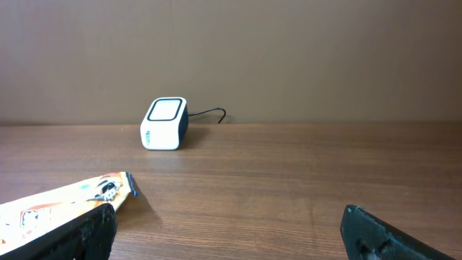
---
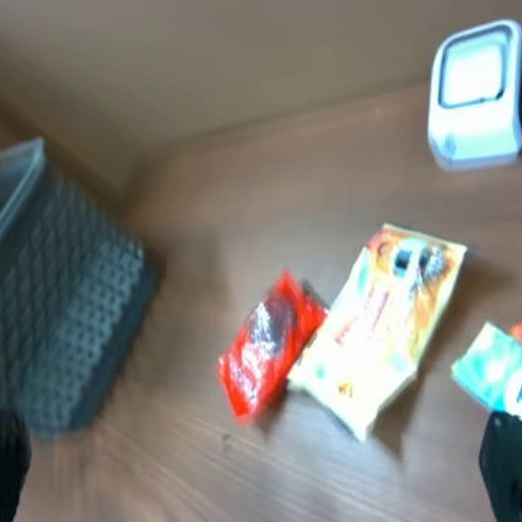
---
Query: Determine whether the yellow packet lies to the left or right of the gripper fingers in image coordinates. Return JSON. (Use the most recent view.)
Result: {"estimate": "right"}
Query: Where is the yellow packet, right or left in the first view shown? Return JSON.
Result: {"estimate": "left"}
